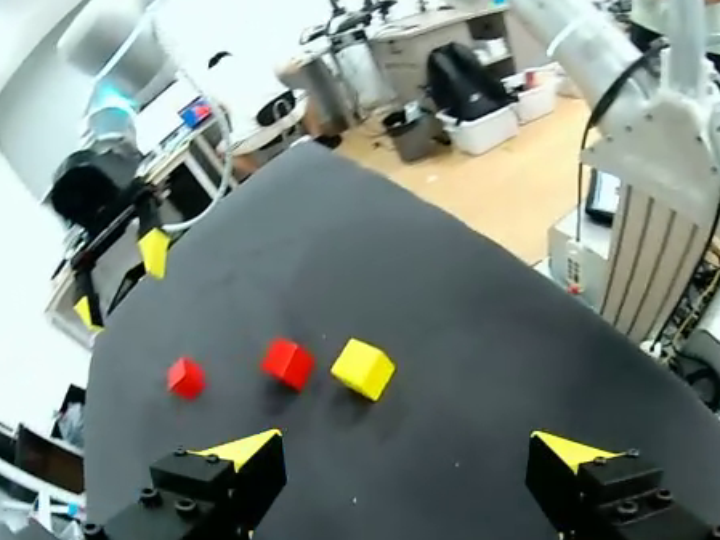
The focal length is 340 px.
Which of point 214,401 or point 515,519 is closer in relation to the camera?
point 515,519

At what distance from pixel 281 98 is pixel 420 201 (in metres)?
1.84

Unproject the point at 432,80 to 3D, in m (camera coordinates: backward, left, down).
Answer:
(-1.604, -0.352, -1.043)

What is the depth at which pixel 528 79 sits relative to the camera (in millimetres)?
1680

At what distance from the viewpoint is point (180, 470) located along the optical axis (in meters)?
0.06

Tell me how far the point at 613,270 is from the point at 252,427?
626 mm

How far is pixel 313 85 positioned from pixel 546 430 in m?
2.92

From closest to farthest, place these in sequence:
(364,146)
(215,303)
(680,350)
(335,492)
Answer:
1. (335,492)
2. (215,303)
3. (680,350)
4. (364,146)

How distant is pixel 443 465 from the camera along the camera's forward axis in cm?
19.1

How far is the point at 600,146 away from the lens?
0.36 metres

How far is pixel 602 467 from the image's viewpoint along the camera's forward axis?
0.181ft

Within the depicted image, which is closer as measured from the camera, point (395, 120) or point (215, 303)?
point (215, 303)

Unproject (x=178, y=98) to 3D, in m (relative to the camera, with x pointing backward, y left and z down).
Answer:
(-2.167, 1.473, -1.399)

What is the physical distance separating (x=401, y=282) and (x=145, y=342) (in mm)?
441

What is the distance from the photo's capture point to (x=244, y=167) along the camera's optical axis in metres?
2.28

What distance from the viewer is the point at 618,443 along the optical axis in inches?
5.71

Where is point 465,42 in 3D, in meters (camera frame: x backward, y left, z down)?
(-1.601, -0.559, -1.378)

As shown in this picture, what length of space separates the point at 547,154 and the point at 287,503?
1839mm

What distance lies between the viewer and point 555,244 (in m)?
0.81

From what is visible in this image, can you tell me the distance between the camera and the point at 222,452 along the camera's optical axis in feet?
0.27

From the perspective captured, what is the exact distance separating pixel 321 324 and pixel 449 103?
169.0 centimetres

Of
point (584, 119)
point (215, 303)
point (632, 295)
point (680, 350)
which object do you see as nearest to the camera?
point (215, 303)

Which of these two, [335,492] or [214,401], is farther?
[214,401]
